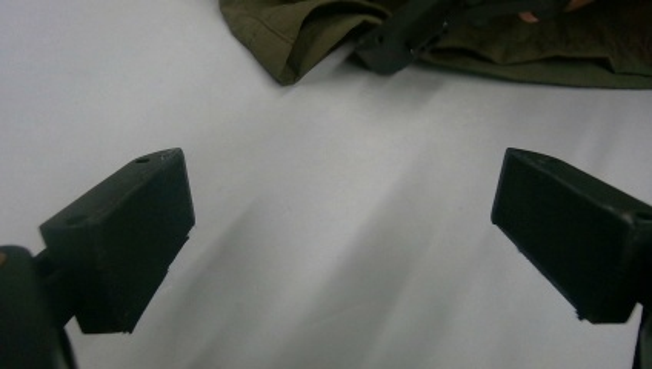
* **pixel x=360, y=97 camera depth:** 15.0 cm
* **depth of pixel x=20, y=80:** 12.2 cm
* **pixel x=494, y=186 distance to camera:** 14.6 cm
